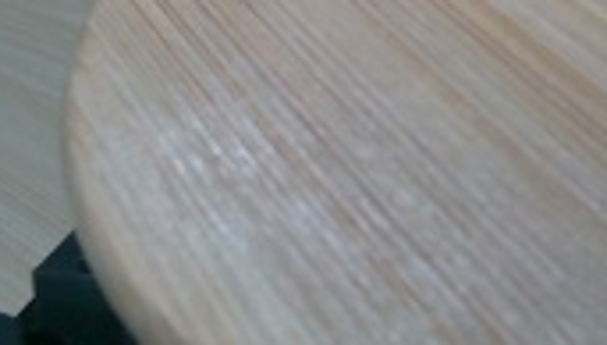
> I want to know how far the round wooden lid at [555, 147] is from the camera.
around 6.3 cm
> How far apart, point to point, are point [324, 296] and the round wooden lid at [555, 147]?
around 2.3 cm
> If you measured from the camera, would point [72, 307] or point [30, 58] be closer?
point [72, 307]
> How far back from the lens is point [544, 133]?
around 6.4 cm
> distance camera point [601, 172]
around 6.0 cm
